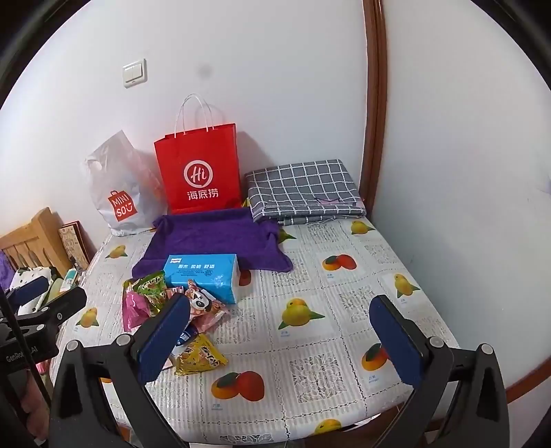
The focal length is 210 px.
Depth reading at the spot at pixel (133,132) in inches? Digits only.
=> 20.7
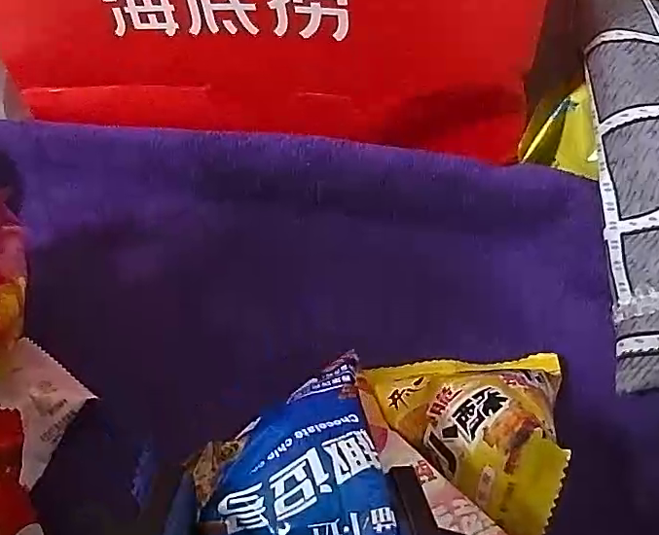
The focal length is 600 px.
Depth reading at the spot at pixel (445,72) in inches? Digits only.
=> 7.9
